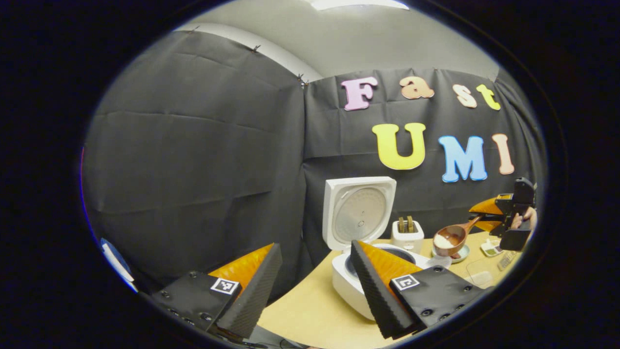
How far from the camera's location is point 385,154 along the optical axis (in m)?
0.899

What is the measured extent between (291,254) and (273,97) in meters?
1.352

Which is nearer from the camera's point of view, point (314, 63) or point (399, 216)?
point (399, 216)

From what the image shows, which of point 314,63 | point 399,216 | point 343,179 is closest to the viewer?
point 343,179

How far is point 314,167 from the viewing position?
1.175 metres

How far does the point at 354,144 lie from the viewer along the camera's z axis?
1.028m

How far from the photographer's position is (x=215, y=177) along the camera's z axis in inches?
25.15

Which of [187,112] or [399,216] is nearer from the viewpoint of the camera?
[187,112]

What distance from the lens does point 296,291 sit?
39.5 cm

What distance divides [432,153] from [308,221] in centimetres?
106.6

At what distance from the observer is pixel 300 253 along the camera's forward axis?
3.800 ft

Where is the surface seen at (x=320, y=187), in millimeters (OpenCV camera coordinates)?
(77, 106, 1137)

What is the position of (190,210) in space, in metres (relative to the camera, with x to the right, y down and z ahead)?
(-0.519, 0.176, 0.514)

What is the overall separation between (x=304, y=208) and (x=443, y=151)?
112.8 cm

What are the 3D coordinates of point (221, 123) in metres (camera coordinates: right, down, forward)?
(-0.442, -0.288, 0.649)

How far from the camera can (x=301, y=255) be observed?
1.178 metres

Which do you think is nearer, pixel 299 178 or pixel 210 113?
pixel 210 113

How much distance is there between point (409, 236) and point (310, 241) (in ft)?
2.897

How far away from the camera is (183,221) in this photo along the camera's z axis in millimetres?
473

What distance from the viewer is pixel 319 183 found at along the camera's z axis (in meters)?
1.144

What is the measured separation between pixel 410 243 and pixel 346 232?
1.018 ft

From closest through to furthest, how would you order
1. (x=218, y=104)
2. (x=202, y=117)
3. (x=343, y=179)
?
(x=343, y=179), (x=202, y=117), (x=218, y=104)

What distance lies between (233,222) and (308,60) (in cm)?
343.3
